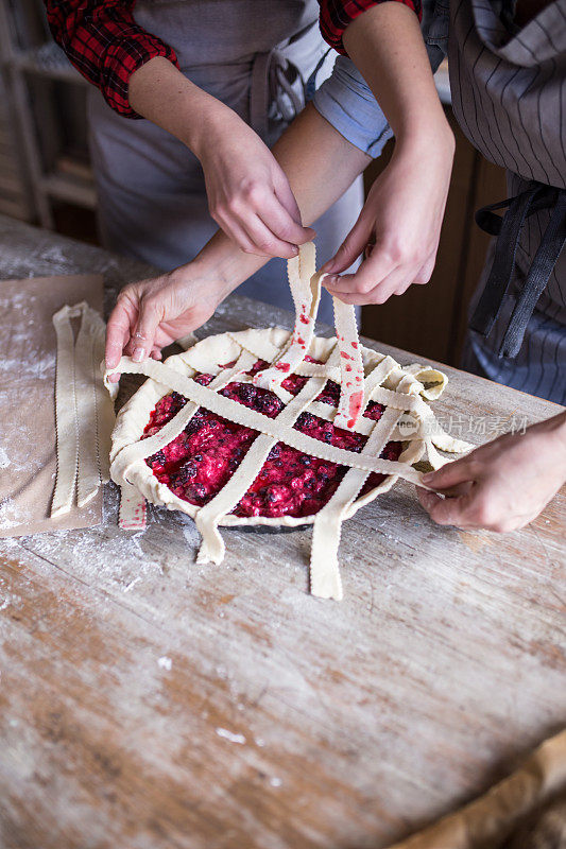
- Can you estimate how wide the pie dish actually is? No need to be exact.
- approximately 11 inches
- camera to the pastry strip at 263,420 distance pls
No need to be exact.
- approximately 30 inches
